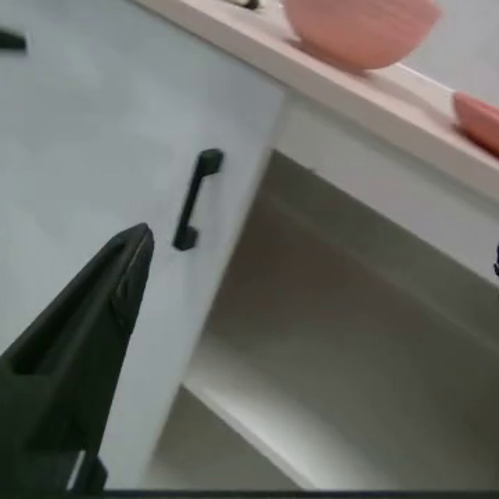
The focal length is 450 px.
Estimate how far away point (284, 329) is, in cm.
63.7
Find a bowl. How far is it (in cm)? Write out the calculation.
Pixel: (359, 25)
Endpoints: (298, 36), (426, 36)
Size in the image = 426 − 298 = 128 px
True size ≈ 10.1 cm
Depth = focal length × true size / size in the image = 450 × 10.1 / 128 = 35.5 cm
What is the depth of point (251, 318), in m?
0.63
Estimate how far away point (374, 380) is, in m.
0.62
